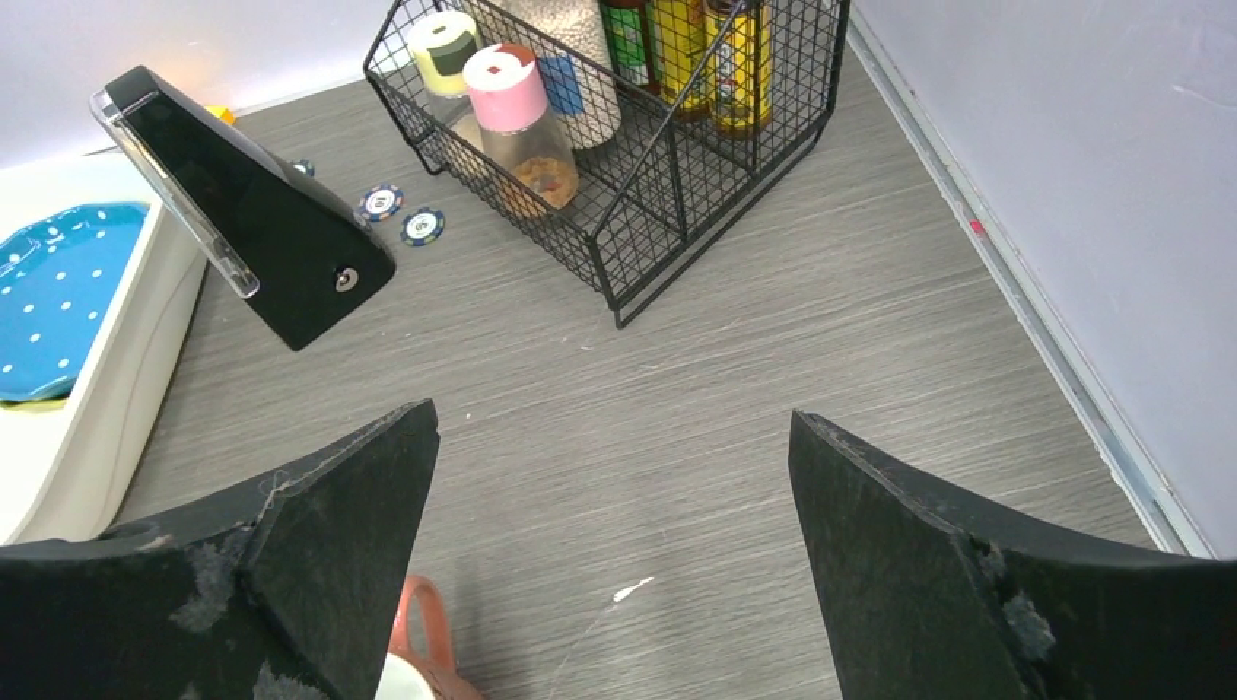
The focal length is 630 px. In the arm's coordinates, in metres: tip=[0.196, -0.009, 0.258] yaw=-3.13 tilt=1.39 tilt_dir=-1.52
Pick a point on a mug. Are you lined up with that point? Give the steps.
Mug: at (406, 667)
Where the gripper would land, going straight down: (701, 587)
Offset right in the picture ~ -0.123 m
Offset up in the picture ~ -0.047 m
Picture right, in the arm's axes = (cos(yaw), sin(yaw)) = (cos(-3.13), sin(-3.13)) = (-1.000, -0.012)
Picture up, in the arm's axes = (-sin(yaw), cos(yaw)) = (0.012, -1.000)
Move = offset right * picture right + offset up * picture up = -0.123 * (-1.000, -0.012) + (-0.047) * (0.012, -1.000) = (0.122, 0.048) m
New position = tip + move = (0.196, -0.009) + (0.122, 0.048) = (0.318, 0.039) m
Distance to move = sqrt(0.122**2 + 0.048**2) = 0.131 m
Lined up (within 0.02 m)? 0.131 >= 0.02, so no
